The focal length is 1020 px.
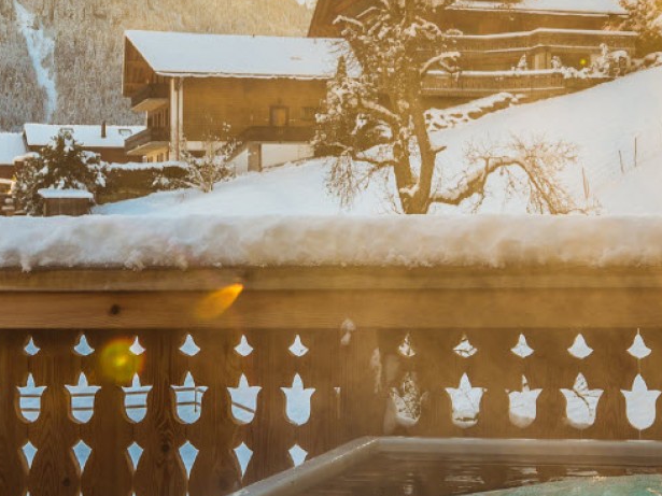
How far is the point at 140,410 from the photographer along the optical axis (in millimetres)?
3905

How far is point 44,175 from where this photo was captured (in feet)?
120

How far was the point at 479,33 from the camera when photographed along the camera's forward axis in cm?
3722

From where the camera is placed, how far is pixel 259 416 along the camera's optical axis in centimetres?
341

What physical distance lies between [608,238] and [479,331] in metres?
0.51

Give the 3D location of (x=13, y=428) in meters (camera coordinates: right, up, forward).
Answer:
(-0.99, -0.56, 3.50)

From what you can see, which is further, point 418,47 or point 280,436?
point 418,47

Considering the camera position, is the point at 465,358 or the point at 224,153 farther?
the point at 224,153

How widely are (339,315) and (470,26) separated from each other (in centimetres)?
3572

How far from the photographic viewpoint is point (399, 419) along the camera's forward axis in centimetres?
336

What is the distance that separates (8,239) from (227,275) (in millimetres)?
710

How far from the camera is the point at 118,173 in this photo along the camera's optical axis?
1530 inches

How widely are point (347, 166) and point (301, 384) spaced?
51.1 feet

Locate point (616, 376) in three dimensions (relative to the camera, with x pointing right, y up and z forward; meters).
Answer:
(0.90, -0.40, 3.21)

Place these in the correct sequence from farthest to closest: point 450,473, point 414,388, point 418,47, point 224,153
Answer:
point 224,153, point 418,47, point 414,388, point 450,473

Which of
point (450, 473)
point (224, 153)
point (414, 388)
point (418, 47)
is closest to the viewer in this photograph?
point (450, 473)

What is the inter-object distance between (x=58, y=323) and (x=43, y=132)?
224 ft

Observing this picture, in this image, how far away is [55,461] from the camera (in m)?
3.48

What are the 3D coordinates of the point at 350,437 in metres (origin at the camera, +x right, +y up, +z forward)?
(0.07, -0.59, 3.35)

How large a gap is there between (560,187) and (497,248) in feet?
44.2

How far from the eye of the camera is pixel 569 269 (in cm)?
313

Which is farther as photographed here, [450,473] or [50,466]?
[50,466]

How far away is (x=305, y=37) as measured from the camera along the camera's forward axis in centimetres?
4275
